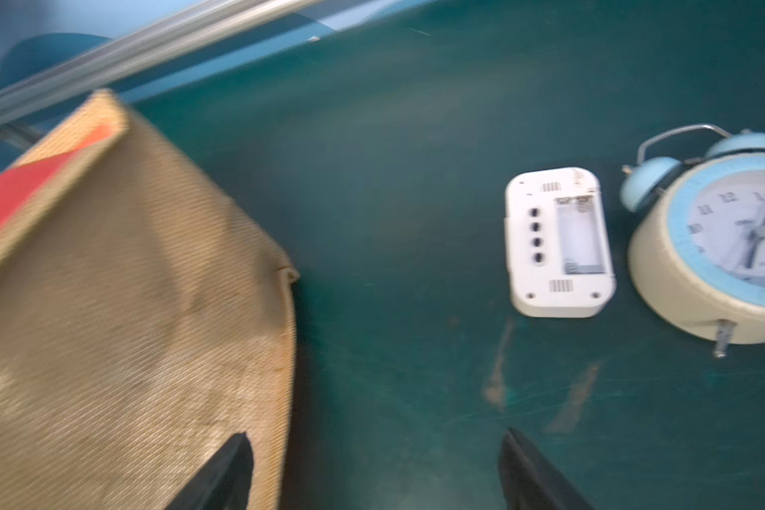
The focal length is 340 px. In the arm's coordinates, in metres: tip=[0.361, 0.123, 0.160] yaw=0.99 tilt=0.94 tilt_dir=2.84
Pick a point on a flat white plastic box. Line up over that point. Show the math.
Flat white plastic box: at (560, 241)
Going straight down, the gripper lands at: (451, 451)
Gap right in the picture ≈ 0.082 m
Gap up in the picture ≈ 0.111 m
Picture right, in the arm's axes = (cos(yaw), sin(yaw)) = (cos(0.99), sin(0.99)) = (0.549, 0.836)
Picture up, in the arm's axes = (-sin(yaw), cos(yaw)) = (-0.836, 0.549)
Move = gap right · picture right + gap up · picture up = 0.082 · (0.549, 0.836) + 0.111 · (-0.836, 0.549) = (-0.048, 0.129) m
Goal = tip + move = (0.361, 0.123) + (-0.048, 0.129) = (0.313, 0.252) m
Distance to move = √((-0.048)² + 0.129²) = 0.138 m
Lined up already (within 0.02 m)? 0.138 ≥ 0.02, so no
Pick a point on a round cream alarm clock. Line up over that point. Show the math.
Round cream alarm clock: at (743, 250)
Going straight down, the gripper lands at: (451, 451)
Gap right in the picture ≈ 0.155 m
Gap up in the picture ≈ 0.086 m
Picture right, in the arm's axes = (cos(yaw), sin(yaw)) = (cos(0.99), sin(0.99)) = (0.549, 0.836)
Picture up, in the arm's axes = (-sin(yaw), cos(yaw)) = (-0.836, 0.549)
Move = gap right · picture right + gap up · picture up = 0.155 · (0.549, 0.836) + 0.086 · (-0.836, 0.549) = (0.013, 0.177) m
Goal = tip + move = (0.361, 0.123) + (0.013, 0.177) = (0.374, 0.300) m
Distance to move = √(0.013² + 0.177²) = 0.177 m
Lined up already (within 0.02 m)? 0.177 ≥ 0.02, so no
